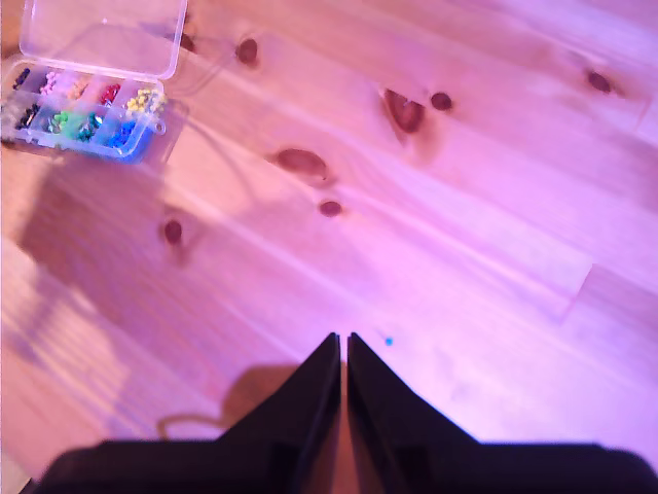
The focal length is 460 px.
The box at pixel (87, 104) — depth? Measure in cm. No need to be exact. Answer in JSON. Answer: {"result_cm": 33}
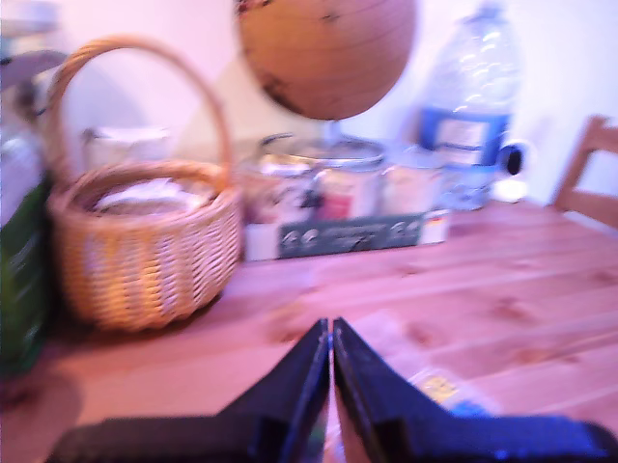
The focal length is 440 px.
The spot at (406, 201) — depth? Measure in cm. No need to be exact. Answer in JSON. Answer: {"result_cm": 63}
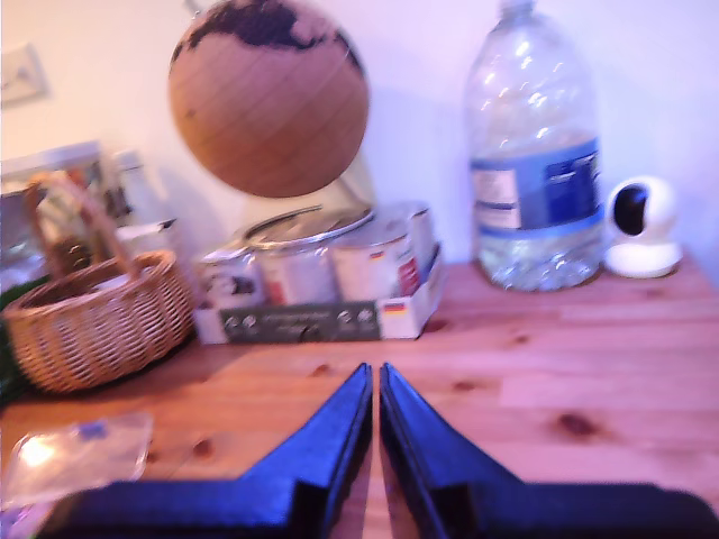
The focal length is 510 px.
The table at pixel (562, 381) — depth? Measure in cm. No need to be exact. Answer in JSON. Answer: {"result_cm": 46}
